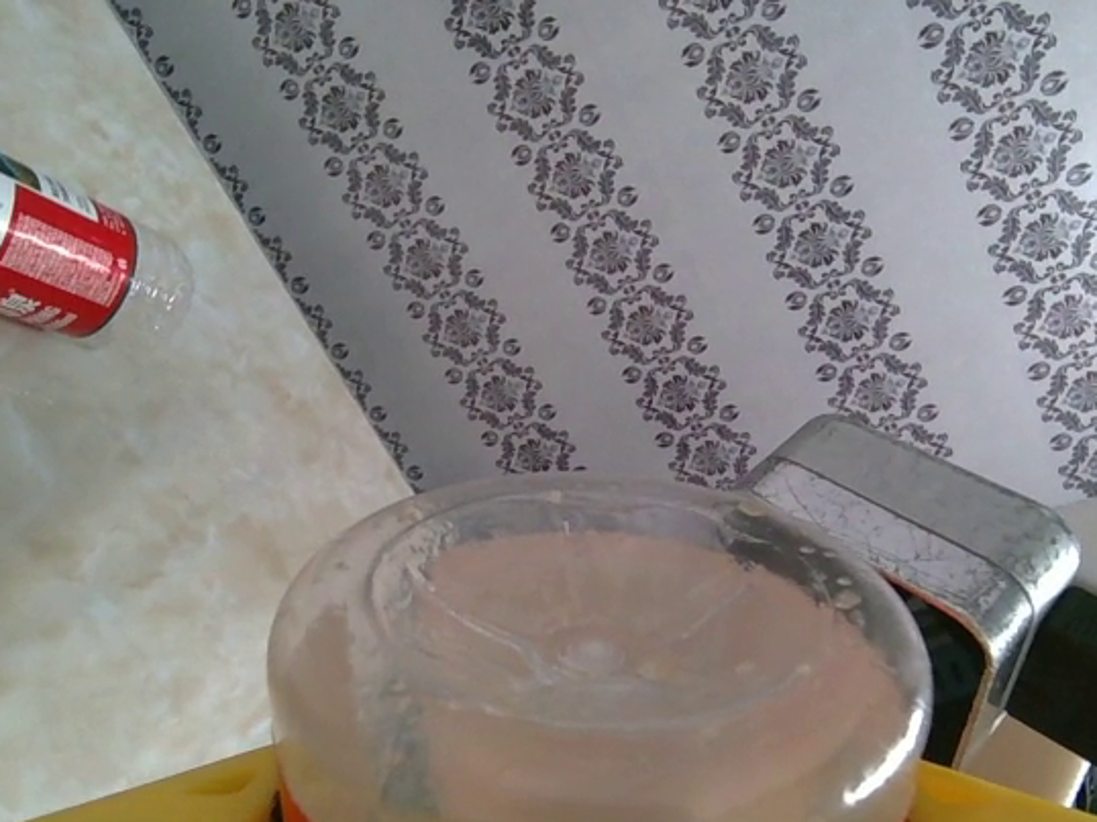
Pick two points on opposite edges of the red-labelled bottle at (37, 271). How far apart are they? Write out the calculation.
True size ~ 6.4 cm
Edges: (14, 322), (76, 189)
Size in the image = sqrt((76 - 14)**2 + (322 - 189)**2) = 147 px
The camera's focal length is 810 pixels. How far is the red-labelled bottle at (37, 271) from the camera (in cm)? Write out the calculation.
Depth = focal length * true size / size in the image = 810 * 6.4 / 147 = 35.3 cm
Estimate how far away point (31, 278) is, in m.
0.329
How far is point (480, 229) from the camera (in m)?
0.600
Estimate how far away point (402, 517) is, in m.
0.091
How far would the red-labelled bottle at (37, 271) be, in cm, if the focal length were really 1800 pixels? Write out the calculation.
Depth = focal length * true size / size in the image = 1800 * 6.4 / 147 = 78.4 cm
